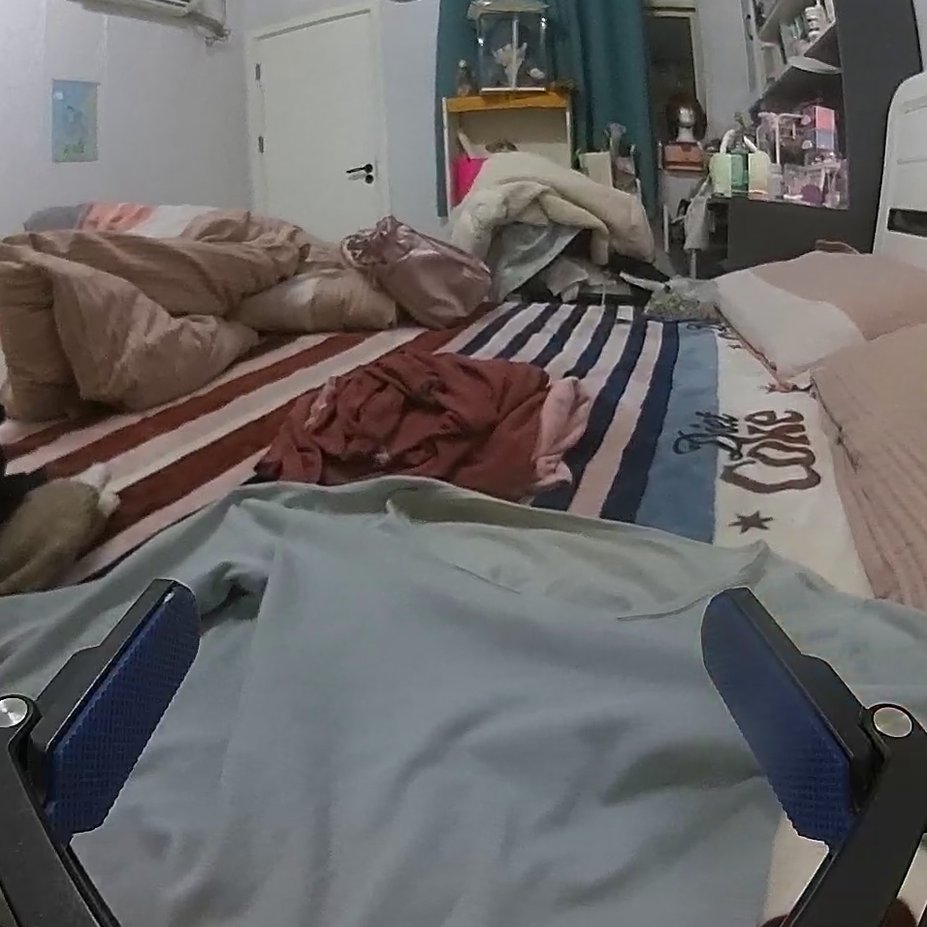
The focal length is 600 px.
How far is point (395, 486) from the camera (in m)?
0.504
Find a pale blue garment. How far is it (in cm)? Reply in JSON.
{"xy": [451, 772], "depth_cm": 24.6}
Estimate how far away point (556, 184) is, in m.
1.854
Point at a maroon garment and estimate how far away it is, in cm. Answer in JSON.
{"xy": [419, 413], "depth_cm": 58.3}
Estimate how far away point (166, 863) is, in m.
0.186
